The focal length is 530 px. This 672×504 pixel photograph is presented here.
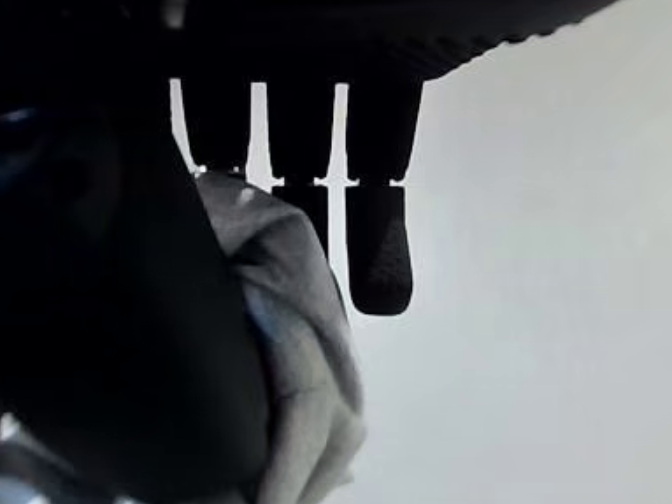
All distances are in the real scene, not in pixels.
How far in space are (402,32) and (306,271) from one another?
1.54 inches

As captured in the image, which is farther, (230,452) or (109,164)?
(230,452)

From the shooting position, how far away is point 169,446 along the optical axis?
6.8 cm

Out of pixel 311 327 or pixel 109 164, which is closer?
pixel 109 164

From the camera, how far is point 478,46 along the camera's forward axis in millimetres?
75

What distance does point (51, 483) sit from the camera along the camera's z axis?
7.8cm

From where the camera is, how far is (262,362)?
0.260 ft

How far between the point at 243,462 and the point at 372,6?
63 mm

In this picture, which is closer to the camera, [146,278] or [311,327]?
[146,278]

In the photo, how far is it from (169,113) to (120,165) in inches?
0.65

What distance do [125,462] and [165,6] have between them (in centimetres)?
5.7

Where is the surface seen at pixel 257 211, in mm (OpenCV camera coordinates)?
(-13, -7, 87)

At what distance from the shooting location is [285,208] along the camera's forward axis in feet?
0.297

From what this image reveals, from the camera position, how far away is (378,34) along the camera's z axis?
0.066m

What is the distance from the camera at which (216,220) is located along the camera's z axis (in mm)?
83

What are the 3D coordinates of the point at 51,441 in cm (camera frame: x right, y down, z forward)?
(-3.6, 2.4, 6.4)

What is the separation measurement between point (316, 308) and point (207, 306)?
1.00 inches

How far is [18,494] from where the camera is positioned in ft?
0.256

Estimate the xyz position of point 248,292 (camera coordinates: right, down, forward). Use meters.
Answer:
(-0.013, 0.006, 0.079)

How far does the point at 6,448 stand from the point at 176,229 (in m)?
0.053

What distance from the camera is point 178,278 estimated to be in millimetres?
59
